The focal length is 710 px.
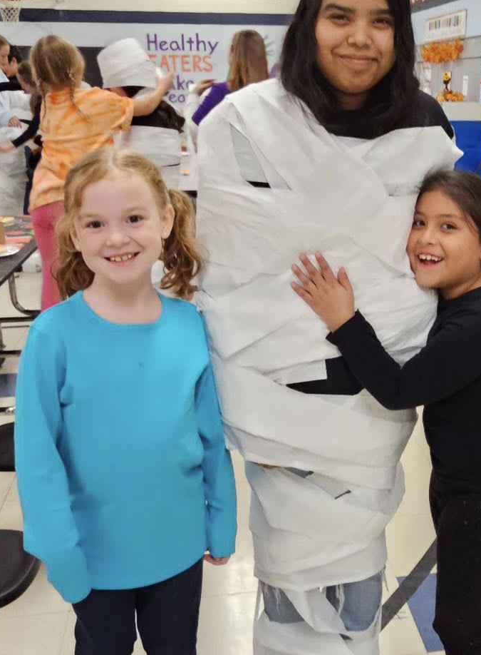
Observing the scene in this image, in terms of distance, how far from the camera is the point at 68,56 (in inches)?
118

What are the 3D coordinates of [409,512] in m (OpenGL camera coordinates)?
(0.55, -0.60, -2.27)

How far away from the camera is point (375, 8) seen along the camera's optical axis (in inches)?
42.8

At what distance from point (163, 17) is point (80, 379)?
10.0 metres

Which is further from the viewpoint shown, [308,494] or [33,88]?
[33,88]

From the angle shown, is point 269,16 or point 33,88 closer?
point 33,88

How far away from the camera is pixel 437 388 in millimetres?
1096

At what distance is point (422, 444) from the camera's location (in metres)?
2.75

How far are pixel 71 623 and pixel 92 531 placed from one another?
813 mm

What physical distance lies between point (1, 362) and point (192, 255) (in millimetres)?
2658

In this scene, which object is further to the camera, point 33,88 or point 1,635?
point 33,88

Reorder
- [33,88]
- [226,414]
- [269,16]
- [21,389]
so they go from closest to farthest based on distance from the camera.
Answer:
[21,389], [226,414], [33,88], [269,16]

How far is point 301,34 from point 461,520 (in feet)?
2.70

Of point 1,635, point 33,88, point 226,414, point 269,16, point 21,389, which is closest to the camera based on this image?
point 21,389

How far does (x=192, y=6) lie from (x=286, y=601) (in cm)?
1005

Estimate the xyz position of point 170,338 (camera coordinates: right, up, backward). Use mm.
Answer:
(-110, -18, -1120)

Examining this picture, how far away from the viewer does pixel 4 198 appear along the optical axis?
5029mm

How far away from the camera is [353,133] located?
116cm

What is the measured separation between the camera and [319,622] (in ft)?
4.27

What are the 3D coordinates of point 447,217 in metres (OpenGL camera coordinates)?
(0.33, 0.17, -1.14)

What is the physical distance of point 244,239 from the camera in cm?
116

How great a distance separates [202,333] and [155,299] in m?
0.09

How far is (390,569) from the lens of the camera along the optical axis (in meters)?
1.98
